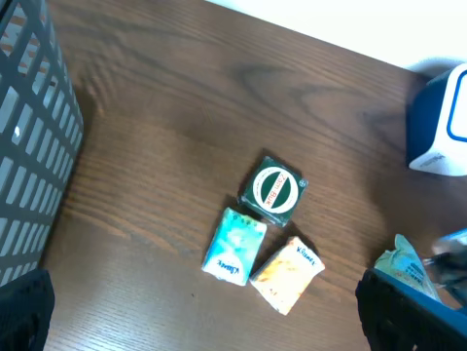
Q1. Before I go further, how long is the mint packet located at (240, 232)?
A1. Approx. 7.5 cm

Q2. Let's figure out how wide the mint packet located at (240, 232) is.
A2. Approx. 5.0 cm

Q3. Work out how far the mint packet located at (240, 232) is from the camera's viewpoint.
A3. Approx. 35.8 cm

